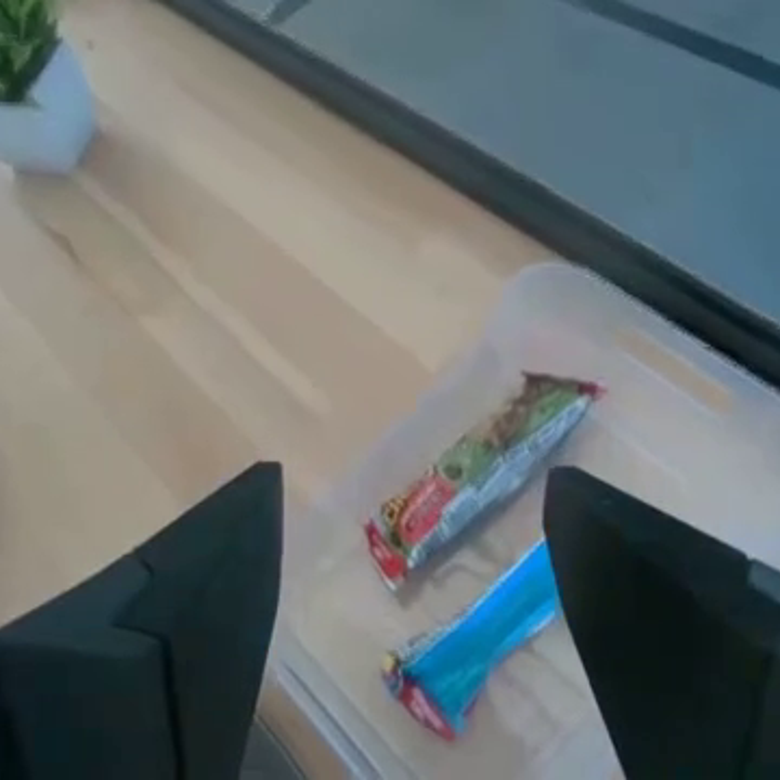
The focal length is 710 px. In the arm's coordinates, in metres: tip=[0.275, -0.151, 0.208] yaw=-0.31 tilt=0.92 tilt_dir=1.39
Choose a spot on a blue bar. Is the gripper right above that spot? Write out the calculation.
Blue bar: pixel (477, 638)
Going straight down, the gripper lands at: (455, 703)
Error right in the image ≈ 0.011 m
Error up in the image ≈ 0.025 m
Image right, in the arm's axes = (cos(yaw), sin(yaw)) = (cos(-0.31), sin(-0.31)) = (0.952, -0.305)
Image up, in the arm's axes = (-sin(yaw), cos(yaw)) = (0.305, 0.952)
Move = error right · image right + error up · image up = 0.011 · (0.952, -0.305) + 0.025 · (0.305, 0.952) = (0.018, 0.020) m
New position = tip + move = (0.275, -0.151) + (0.018, 0.020) = (0.293, -0.131) m
Length of the move = √(0.018² + 0.020²) = 0.027 m
Lined up (within 0.02 m)? 0.027 ≥ 0.02, so no
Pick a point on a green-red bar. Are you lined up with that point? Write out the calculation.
Green-red bar: pixel (488, 477)
Going straight down, the gripper lands at: (455, 703)
Error right in the image ≈ 0.022 m
Error up in the image ≈ 0.089 m
Image right, in the arm's axes = (cos(yaw), sin(yaw)) = (cos(-0.31), sin(-0.31)) = (0.952, -0.305)
Image up, in the arm's axes = (-sin(yaw), cos(yaw)) = (0.305, 0.952)
Move = error right · image right + error up · image up = 0.022 · (0.952, -0.305) + 0.089 · (0.305, 0.952) = (0.048, 0.078) m
New position = tip + move = (0.275, -0.151) + (0.048, 0.078) = (0.323, -0.073) m
Length of the move = √(0.048² + 0.078²) = 0.092 m
Lined up (within 0.02 m)? 0.092 ≥ 0.02, so no
